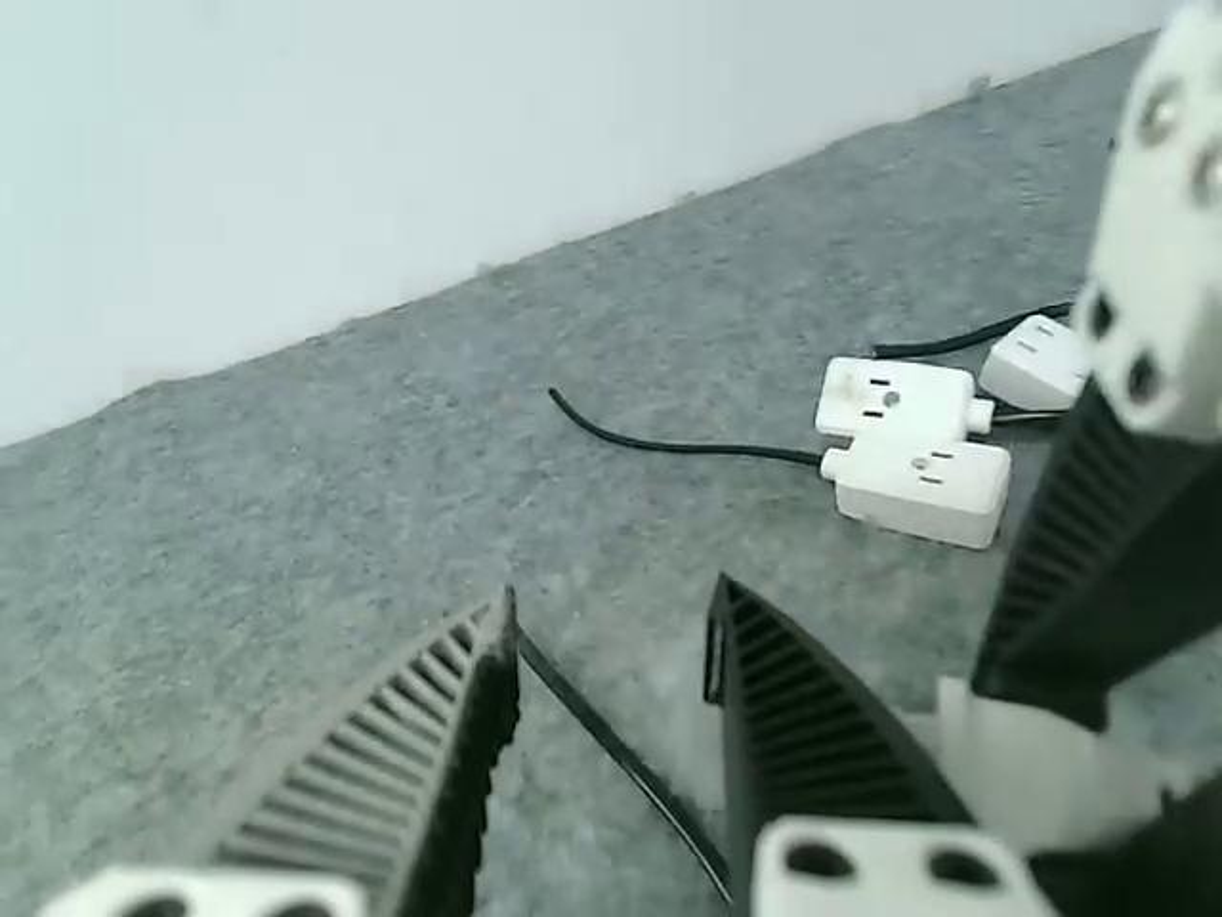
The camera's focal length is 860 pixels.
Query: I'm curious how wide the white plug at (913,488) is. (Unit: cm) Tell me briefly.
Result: Looks like 2.8 cm.
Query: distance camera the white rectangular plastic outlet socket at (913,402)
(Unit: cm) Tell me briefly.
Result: Somewhere near 29.0 cm.
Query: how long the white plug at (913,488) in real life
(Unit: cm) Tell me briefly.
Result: I'd guess 5.6 cm.
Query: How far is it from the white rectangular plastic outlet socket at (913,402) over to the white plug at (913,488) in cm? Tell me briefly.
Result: Around 3.7 cm.
